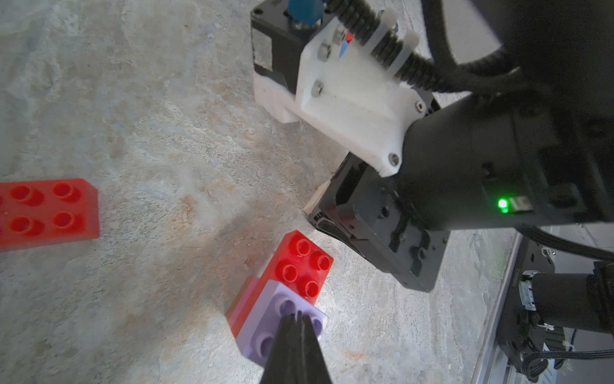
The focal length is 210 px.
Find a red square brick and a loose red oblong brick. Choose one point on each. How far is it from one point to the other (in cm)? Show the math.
Red square brick: at (304, 266), depth ≈ 13.6 cm
Loose red oblong brick: at (46, 213), depth ≈ 11.0 cm
Gap in the image plane ≈ 13.7 cm
Depth gap = 13.6 - 11.0 = 2.6 cm
Distance = √(gap in the image plane² + depth gap²) = √(13.7² + 2.6²) = 13.9 cm
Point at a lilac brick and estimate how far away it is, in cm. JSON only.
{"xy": [265, 322], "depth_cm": 9.9}
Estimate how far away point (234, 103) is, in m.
0.187
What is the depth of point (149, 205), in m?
0.144
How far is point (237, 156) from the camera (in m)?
0.177
